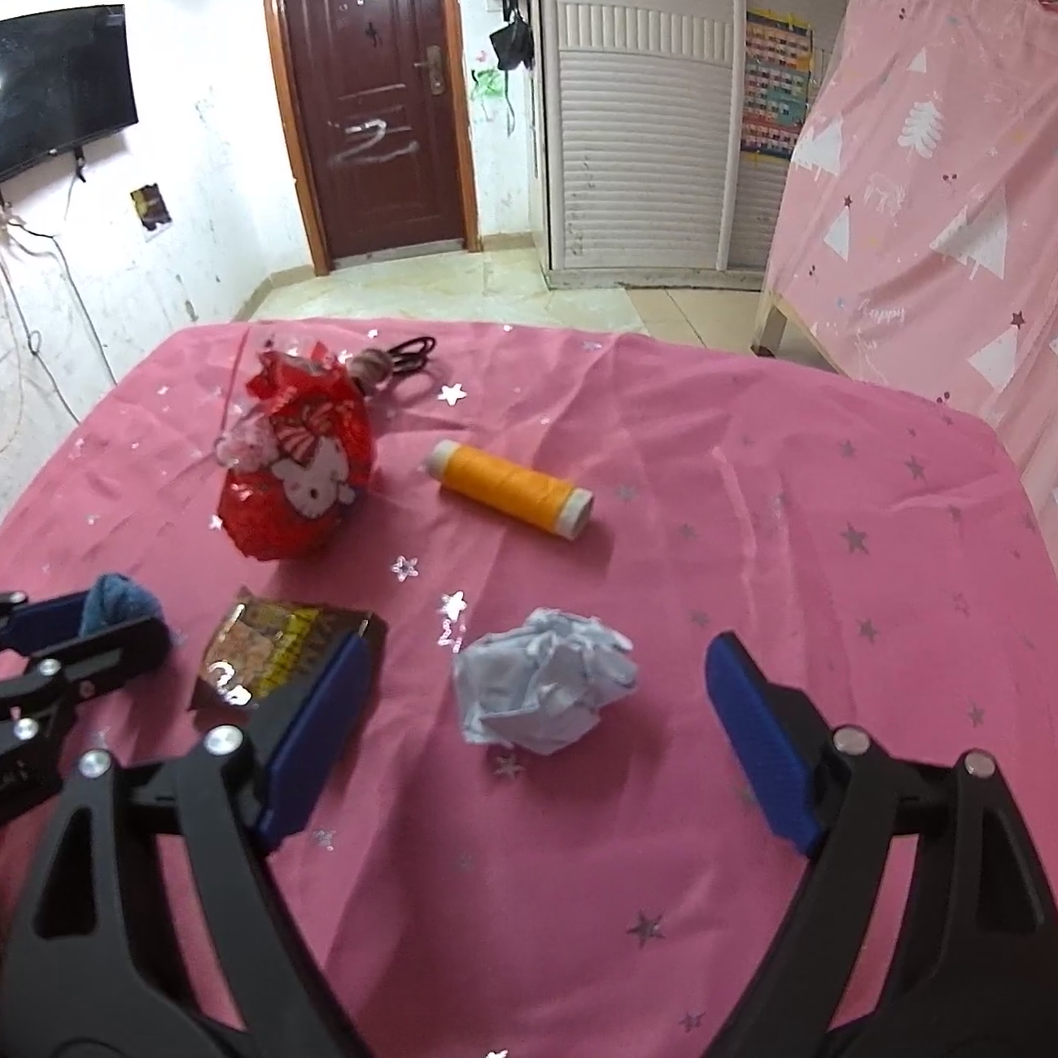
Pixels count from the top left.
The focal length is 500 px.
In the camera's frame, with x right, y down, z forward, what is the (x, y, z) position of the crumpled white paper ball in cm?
(0.1, 3.9, 10.7)

